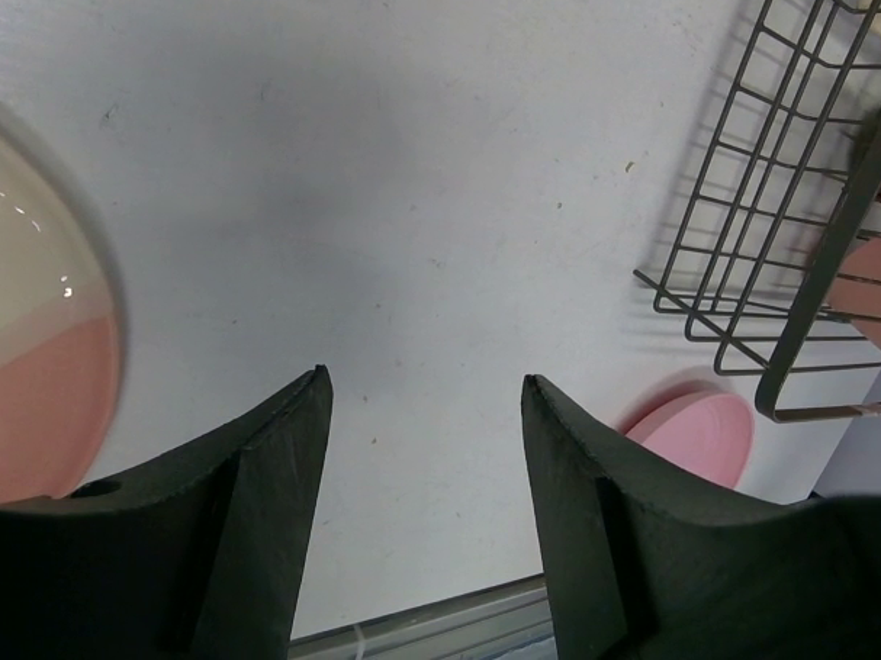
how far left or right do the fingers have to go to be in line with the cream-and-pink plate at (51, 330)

left: 13.2 centimetres

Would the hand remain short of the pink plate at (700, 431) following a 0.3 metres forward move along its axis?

nope

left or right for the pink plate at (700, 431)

right

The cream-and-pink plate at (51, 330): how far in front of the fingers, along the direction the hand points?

3.7 centimetres

